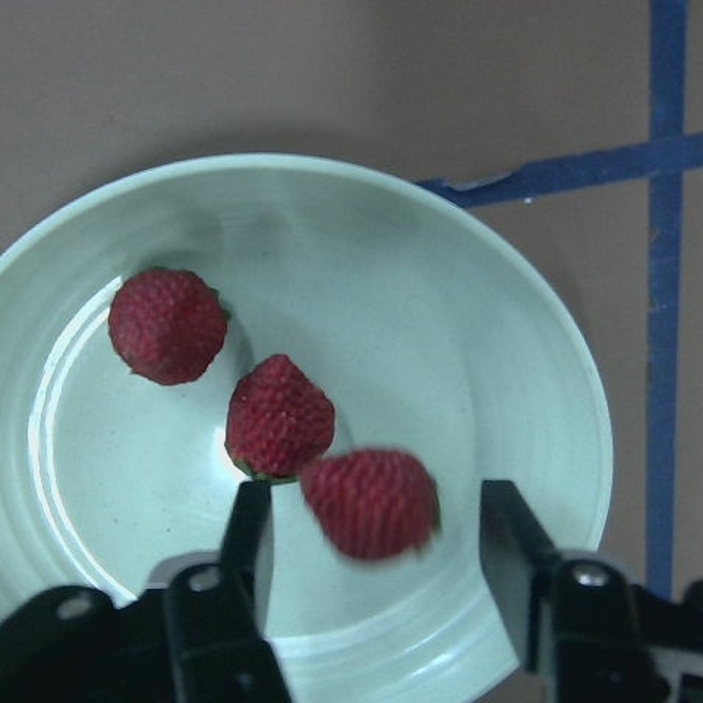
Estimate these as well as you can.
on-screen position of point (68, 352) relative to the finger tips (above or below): Above
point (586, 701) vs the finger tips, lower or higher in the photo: Lower
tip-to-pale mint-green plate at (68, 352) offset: Left by 8.6 centimetres, up by 3.0 centimetres, forward by 3.9 centimetres
